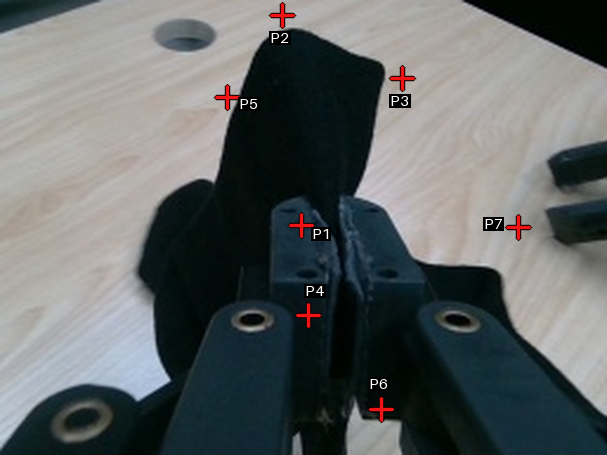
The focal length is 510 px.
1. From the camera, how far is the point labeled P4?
82mm.
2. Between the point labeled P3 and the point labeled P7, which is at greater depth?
The point labeled P3.
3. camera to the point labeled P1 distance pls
100mm.
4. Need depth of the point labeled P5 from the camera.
357mm.
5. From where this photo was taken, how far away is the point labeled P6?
86mm.
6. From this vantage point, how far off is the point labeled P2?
439mm.
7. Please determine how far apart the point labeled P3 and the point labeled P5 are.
139mm.
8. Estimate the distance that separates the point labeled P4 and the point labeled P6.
20mm.
